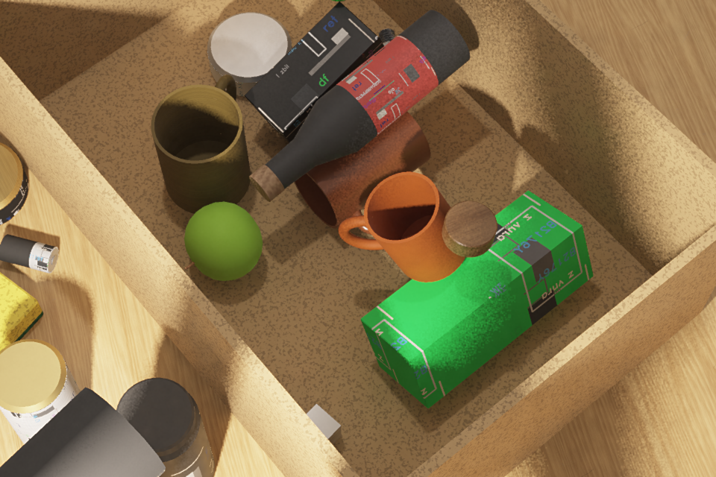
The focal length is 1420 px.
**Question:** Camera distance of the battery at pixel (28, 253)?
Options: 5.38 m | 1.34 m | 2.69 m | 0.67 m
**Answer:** 1.34 m

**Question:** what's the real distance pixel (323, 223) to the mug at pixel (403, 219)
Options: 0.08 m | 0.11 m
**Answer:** 0.11 m

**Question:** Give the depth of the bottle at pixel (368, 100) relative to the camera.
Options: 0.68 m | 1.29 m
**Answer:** 1.29 m

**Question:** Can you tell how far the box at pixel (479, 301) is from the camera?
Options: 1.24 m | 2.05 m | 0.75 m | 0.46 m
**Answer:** 1.24 m

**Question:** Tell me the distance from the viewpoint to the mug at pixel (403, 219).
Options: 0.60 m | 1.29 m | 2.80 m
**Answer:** 1.29 m

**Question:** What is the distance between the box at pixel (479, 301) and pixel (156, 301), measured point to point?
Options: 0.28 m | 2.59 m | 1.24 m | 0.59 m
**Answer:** 0.28 m

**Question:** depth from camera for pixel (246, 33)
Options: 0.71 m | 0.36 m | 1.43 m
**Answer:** 1.43 m

